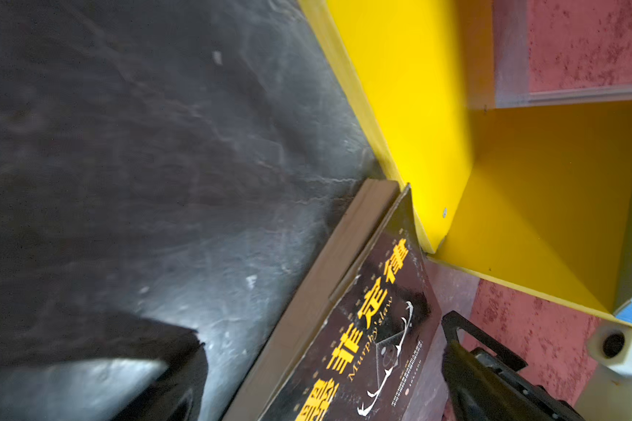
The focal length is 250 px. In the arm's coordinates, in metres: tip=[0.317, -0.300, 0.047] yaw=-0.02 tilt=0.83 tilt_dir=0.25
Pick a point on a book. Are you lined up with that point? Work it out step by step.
Book: pixel (350, 338)
Where the gripper would land if it went straight down: (266, 314)
Error right in the picture ≈ 0.044 m
Error up in the picture ≈ -0.029 m
Picture right, in the arm's axes = (cos(yaw), sin(yaw)) = (cos(-0.02), sin(-0.02)) = (1.000, -0.020)
Picture up, in the arm's axes = (-sin(yaw), cos(yaw)) = (0.020, 1.000)
Move = error right × picture right + error up × picture up = 0.044 × (1.000, -0.020) + (-0.029) × (0.020, 1.000) = (0.043, -0.030) m
New position = tip + move = (0.317, -0.300) + (0.043, -0.030) = (0.360, -0.330) m
Length of the move = √(0.043² + (-0.030)²) = 0.052 m
Lined up (within 0.02 m)? 0.052 ≥ 0.02, so no
